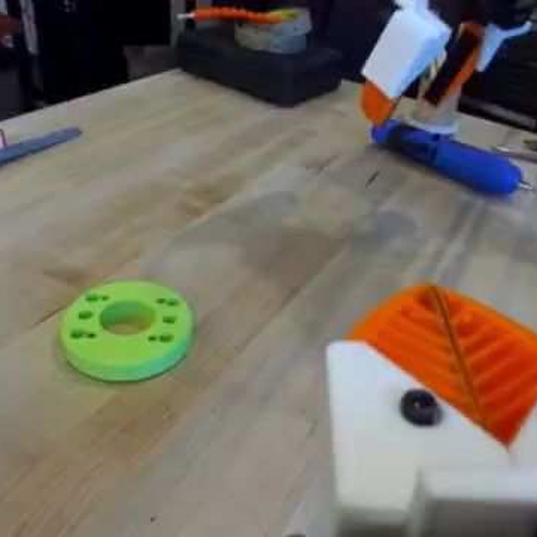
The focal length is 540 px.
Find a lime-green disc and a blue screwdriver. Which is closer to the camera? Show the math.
Lime-green disc: pixel (129, 319), depth ≈ 40.2 cm
Blue screwdriver: pixel (473, 166), depth ≈ 65.5 cm
Depths: 40.2 < 65.5
Answer: lime-green disc
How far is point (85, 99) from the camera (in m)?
0.75
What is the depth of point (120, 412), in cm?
34.0
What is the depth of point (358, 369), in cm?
13.1
